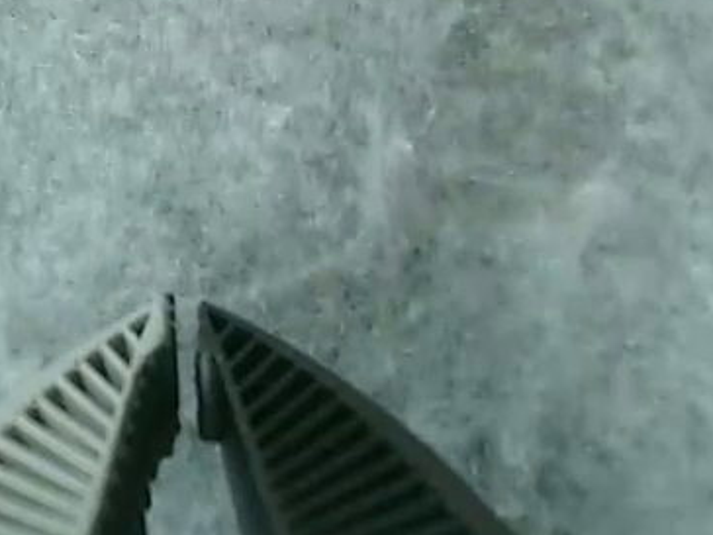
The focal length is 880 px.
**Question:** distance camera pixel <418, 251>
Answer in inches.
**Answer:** 6.4 in

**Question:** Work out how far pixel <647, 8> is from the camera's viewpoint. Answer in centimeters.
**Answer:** 17.8 cm

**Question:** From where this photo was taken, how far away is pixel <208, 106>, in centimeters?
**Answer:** 16.1 cm

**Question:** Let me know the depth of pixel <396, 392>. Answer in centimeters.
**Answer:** 15.8 cm

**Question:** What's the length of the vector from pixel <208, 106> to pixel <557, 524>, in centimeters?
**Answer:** 9.5 cm

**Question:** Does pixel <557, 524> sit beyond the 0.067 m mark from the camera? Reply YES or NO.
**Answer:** YES

